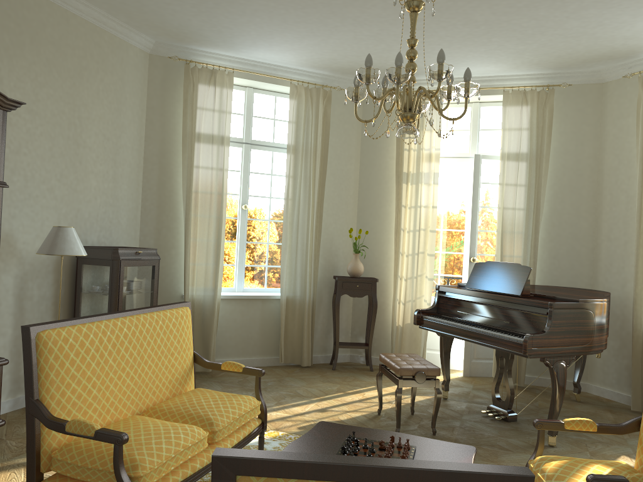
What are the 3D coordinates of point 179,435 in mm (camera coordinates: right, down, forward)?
(-687, 941, 2688)

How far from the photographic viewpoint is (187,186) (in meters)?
6.07

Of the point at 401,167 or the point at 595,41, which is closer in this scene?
the point at 595,41

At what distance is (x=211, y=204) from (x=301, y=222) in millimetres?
1115

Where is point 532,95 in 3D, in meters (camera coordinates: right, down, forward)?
(2.42, -1.67, 6.37)

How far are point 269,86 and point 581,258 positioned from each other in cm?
418

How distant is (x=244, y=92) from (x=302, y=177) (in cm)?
129

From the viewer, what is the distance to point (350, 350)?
284 inches

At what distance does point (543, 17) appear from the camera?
4872 millimetres

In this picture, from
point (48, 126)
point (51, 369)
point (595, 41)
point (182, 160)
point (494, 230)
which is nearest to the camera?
point (51, 369)

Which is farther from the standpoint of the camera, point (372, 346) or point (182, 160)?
point (372, 346)

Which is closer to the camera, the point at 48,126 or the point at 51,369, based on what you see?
the point at 51,369

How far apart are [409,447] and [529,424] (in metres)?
2.64

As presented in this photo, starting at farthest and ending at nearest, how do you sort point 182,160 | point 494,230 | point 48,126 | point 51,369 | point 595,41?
1. point 494,230
2. point 182,160
3. point 595,41
4. point 48,126
5. point 51,369

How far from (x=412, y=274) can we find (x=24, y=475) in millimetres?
4582

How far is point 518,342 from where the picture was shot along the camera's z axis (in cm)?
438

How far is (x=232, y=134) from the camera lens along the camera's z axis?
6.82 metres

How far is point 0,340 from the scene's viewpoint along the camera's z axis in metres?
4.51

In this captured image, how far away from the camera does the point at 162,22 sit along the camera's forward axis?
17.9 feet

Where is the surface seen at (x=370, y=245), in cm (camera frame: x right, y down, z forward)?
(63, 6, 716)

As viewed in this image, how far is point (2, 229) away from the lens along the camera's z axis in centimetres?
447

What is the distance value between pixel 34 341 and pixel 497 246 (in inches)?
204

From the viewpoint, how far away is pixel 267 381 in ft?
19.7
